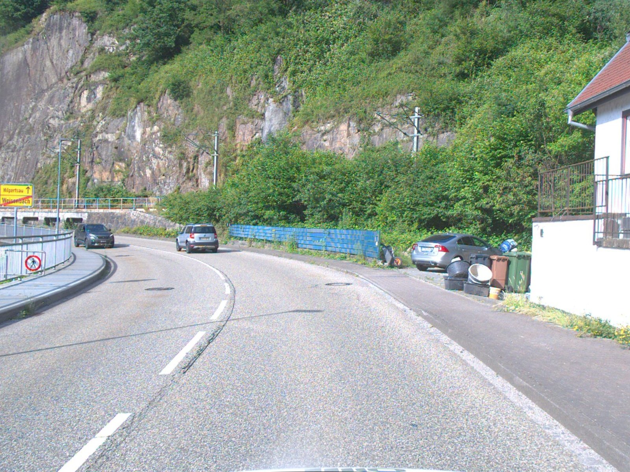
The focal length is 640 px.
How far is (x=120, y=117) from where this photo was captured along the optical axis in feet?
260

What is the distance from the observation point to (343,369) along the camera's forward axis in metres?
7.15

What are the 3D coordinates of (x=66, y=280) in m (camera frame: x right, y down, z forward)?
(-7.27, 1.25, 18.66)

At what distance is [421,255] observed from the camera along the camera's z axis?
78.3 feet

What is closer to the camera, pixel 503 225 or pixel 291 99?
pixel 503 225

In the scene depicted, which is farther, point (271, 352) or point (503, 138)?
point (503, 138)

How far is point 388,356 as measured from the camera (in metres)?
7.88

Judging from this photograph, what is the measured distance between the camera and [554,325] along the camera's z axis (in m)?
9.87

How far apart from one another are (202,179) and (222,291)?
5070 cm

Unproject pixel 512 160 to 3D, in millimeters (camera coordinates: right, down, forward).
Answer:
(9144, -3346, 29333)

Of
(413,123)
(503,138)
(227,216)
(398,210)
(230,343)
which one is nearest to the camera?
(230,343)

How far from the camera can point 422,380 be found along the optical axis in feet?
21.7

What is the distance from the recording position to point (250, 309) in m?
12.7

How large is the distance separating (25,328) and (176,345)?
3.75m

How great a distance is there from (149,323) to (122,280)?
10.7 meters

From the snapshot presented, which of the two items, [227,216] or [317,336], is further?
[227,216]

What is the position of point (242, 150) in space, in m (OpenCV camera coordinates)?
(-7.18, -8.11, 63.24)

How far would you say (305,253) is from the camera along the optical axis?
3292cm

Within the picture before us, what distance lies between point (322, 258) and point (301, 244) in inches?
209

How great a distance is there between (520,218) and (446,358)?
73.1ft

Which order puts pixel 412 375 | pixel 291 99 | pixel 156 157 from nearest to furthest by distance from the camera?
1. pixel 412 375
2. pixel 291 99
3. pixel 156 157

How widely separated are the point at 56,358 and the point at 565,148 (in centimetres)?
2175

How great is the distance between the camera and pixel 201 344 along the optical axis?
883 cm
